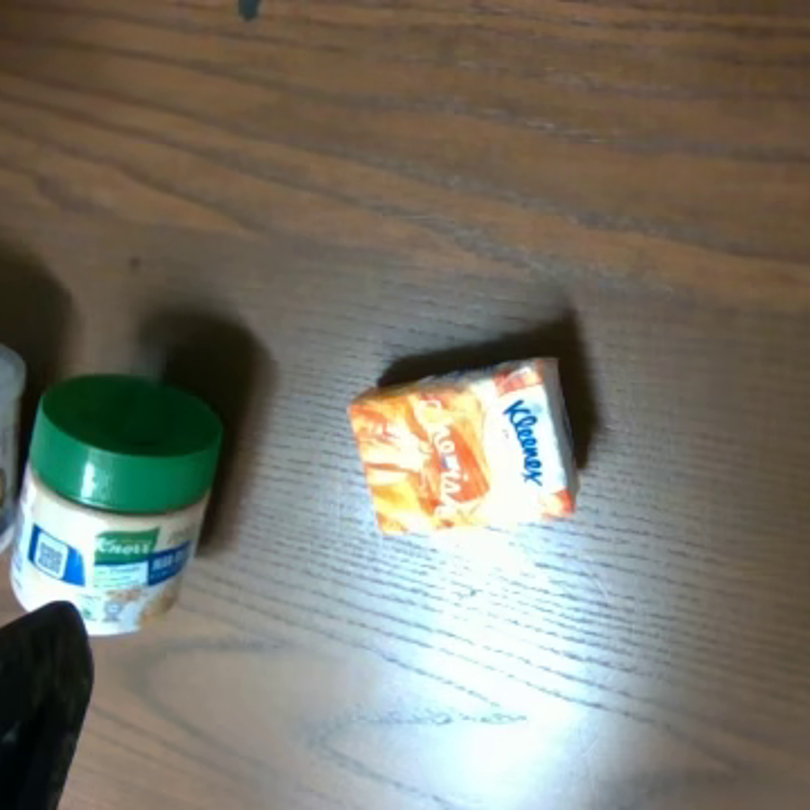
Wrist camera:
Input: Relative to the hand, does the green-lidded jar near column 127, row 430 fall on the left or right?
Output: Left
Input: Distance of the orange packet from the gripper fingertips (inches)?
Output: 6.0 in
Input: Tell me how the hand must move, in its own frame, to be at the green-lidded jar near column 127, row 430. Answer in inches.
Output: Left by 4.6 in, then down by 1.9 in, then forward by 6.4 in
